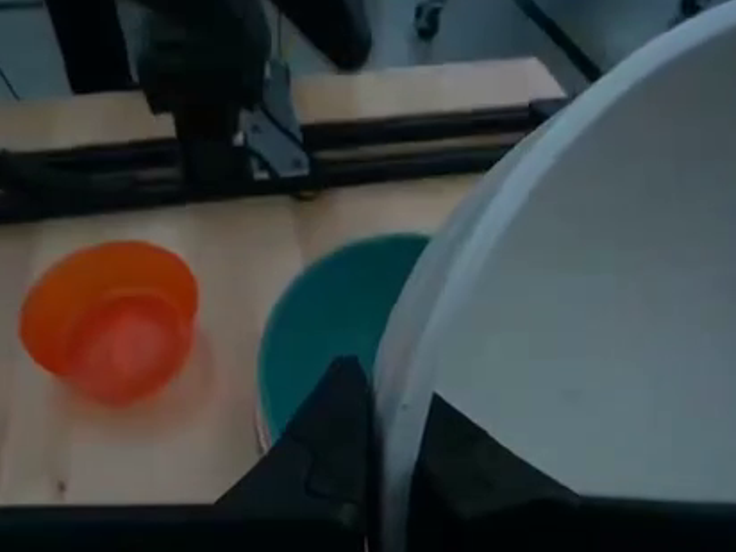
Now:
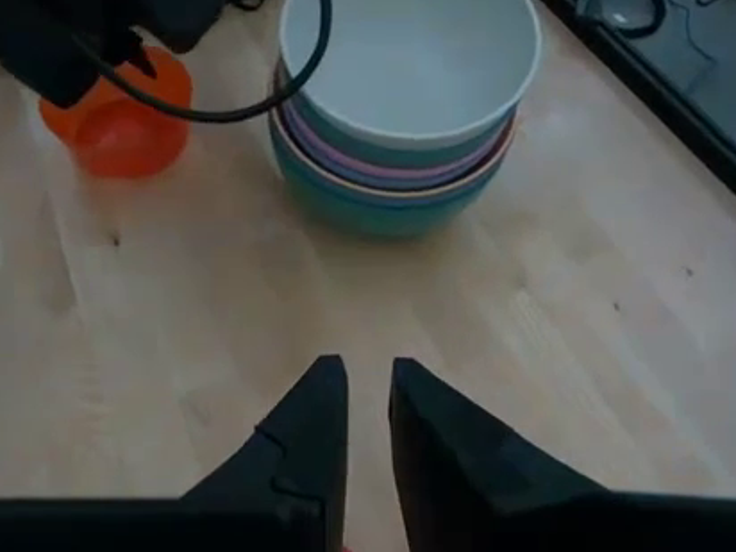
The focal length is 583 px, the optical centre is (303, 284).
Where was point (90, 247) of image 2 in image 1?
[30, 486]
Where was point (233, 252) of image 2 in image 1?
hidden
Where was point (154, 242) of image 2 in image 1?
[103, 496]
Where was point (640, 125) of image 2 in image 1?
out of view
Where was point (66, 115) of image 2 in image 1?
[57, 314]
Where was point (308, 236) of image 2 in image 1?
hidden
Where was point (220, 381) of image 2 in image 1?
out of view
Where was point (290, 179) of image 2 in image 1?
hidden
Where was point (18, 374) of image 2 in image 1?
out of view
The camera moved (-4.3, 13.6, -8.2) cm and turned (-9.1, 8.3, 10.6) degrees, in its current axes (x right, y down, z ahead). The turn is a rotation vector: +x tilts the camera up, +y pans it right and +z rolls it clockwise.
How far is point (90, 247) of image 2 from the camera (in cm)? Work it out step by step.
Match in image 1: (30, 486)
Lens distortion: small
Without the rotation = (30, 486) rotated by (9.1, -8.3, -10.6) degrees = (-28, 453)
Parallax in y = 453 - 247 = 206 px
Pixels from centre = 453 - 284 = 169 px
Depth = (focal length * move down - pixels from centre * move ahead) / parallax = (583 * 13.6 - 169 * (-8.2)) / 206 = (7928.8 - (-1385.8)) / 206 = 9314.6 / 206 = 45.2 cm
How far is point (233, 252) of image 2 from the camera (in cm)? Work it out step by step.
Match in image 1: hidden, so can't triangulate
Depth by eye ≈ 44.4 cm
